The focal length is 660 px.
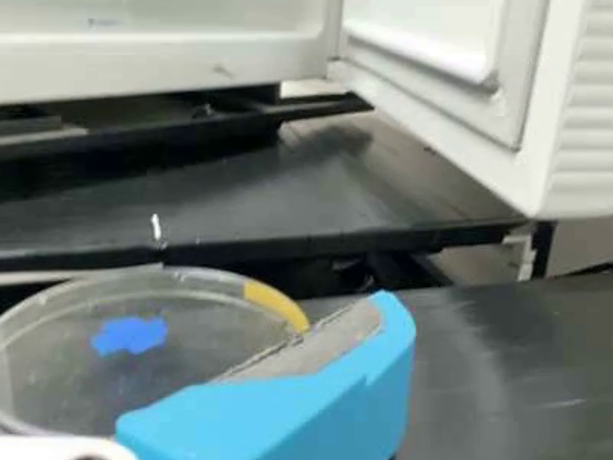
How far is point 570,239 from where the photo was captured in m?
0.416

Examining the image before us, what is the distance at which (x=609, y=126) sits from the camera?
23.2 centimetres

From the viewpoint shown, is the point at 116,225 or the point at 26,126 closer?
the point at 116,225

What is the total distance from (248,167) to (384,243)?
0.124 meters

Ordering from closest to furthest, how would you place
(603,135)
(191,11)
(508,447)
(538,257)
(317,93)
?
(508,447) < (603,135) < (538,257) < (317,93) < (191,11)

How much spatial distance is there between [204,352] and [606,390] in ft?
0.382

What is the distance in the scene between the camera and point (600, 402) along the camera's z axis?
0.189m

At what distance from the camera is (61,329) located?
188 millimetres

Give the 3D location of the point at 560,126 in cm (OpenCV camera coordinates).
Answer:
(8.6, -3.6, 22.9)

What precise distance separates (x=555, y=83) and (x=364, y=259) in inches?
5.22

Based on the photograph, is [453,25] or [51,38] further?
[51,38]

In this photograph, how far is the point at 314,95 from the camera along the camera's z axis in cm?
52.4

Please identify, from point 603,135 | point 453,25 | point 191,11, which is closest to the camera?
point 603,135

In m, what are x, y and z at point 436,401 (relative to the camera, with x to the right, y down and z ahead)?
(0.036, 0.048, 0.186)

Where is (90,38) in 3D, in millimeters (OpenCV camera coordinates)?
(-125, -111, 387)

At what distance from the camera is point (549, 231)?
349 millimetres

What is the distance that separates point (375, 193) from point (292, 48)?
183 mm

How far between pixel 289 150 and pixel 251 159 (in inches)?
1.36

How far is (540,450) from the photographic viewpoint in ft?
0.557

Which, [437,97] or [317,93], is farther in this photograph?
[317,93]

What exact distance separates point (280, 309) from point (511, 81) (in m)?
0.123

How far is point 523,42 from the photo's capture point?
241 millimetres

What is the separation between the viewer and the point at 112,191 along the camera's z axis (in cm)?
35.5
